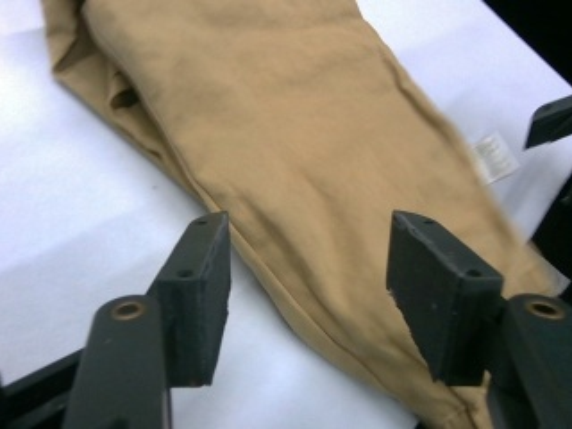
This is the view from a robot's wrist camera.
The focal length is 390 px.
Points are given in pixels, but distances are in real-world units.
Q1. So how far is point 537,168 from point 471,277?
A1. 300 millimeters

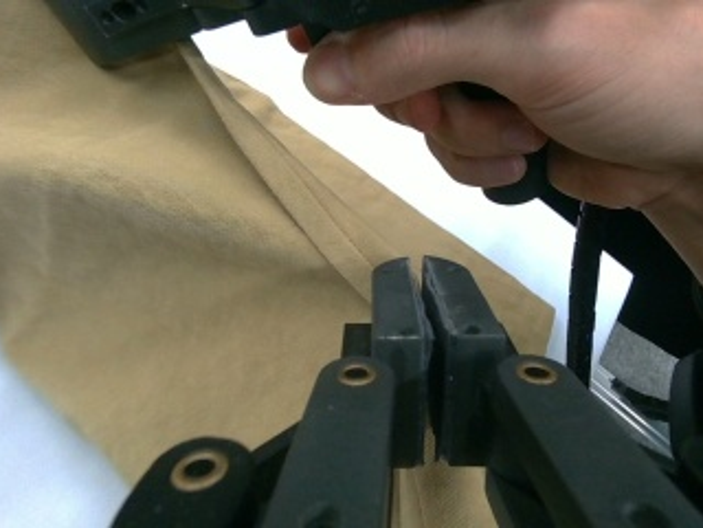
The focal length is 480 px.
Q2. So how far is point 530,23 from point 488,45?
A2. 10 millimeters

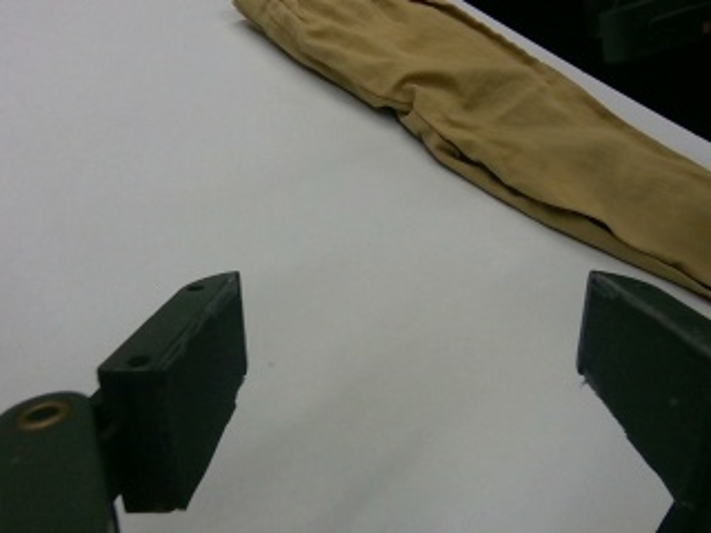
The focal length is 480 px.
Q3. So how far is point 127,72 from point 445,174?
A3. 221 millimeters

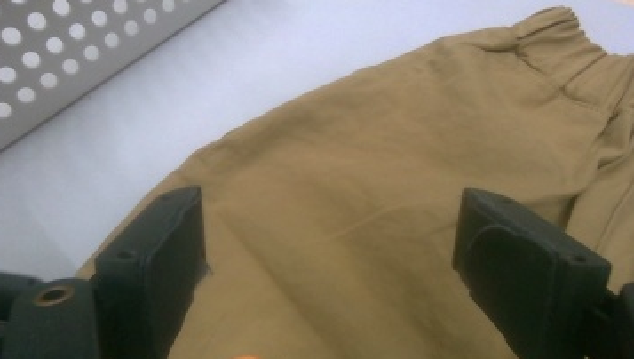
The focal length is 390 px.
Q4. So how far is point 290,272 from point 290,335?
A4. 27 millimeters

